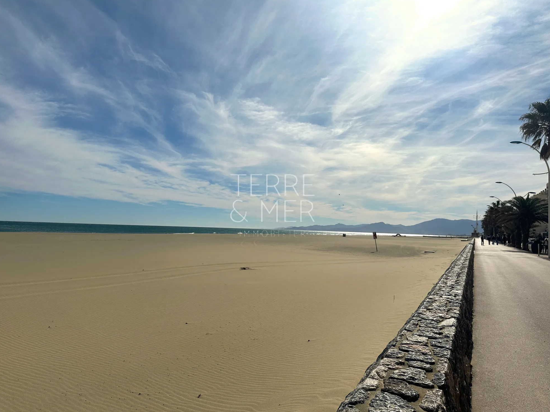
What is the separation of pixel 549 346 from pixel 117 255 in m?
24.0

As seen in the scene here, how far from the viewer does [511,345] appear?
5.91 m

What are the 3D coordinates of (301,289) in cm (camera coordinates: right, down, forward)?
(108, 345, 1263)

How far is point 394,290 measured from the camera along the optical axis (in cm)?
1283

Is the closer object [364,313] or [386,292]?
[364,313]

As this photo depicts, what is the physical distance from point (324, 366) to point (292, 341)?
1370 mm

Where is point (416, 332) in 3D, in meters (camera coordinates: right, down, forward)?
(2.03, 1.82, 4.43)

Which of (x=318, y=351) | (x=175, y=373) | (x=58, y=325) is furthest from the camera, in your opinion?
(x=58, y=325)

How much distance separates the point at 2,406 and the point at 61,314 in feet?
14.8

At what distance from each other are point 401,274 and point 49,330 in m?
16.2

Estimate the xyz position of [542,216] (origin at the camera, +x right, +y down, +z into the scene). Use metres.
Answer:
(32.13, 1.35, 37.10)

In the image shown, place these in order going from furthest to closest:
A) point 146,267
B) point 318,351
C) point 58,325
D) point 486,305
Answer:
point 146,267, point 486,305, point 58,325, point 318,351

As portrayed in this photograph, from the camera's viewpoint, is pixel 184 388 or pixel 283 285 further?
pixel 283 285

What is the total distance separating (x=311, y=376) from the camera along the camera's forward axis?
17.1 ft

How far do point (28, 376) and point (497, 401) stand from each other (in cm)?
708

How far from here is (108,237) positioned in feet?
161

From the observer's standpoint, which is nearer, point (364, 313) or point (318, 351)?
point (318, 351)

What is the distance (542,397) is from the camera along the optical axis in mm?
4016

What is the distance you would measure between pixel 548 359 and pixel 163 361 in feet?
21.8

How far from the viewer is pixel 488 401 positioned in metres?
3.99

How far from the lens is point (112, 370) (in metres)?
5.27

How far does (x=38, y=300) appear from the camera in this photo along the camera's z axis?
967cm

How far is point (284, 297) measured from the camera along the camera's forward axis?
36.6 ft
